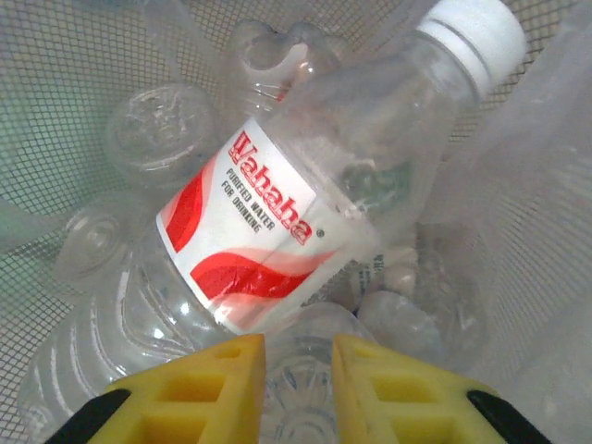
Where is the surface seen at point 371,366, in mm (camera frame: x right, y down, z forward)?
(16, 29, 73)

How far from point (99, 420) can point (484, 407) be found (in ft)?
0.203

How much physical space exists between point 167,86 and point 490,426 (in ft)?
0.746

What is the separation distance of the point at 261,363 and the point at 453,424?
0.044 m

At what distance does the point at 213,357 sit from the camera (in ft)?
0.254

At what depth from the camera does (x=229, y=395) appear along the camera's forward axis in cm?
6.3

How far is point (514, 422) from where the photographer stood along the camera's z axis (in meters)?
0.056

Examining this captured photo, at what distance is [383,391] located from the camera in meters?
0.072

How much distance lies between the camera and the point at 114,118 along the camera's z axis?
0.206m

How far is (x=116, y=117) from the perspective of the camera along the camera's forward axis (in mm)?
206

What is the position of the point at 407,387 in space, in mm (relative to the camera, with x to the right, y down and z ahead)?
(22, 33, 72)

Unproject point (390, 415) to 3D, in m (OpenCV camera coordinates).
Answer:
(0.016, 0.031, 0.058)

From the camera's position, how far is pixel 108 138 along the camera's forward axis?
207 millimetres

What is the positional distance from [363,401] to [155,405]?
1.37 inches

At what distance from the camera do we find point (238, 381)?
0.068 metres

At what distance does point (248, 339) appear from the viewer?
0.086 meters
